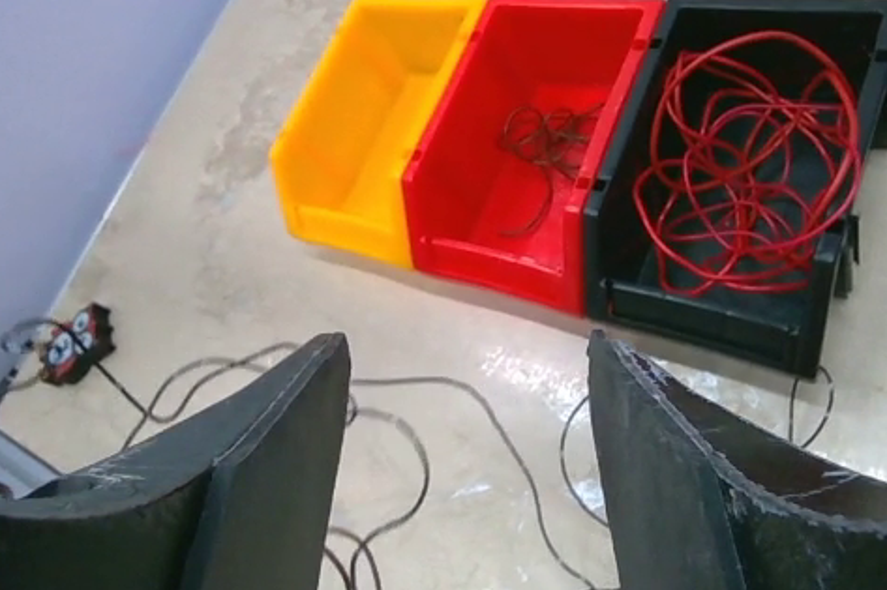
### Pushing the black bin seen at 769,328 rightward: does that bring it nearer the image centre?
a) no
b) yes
a

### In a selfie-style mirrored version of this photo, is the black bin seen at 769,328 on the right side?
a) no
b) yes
a

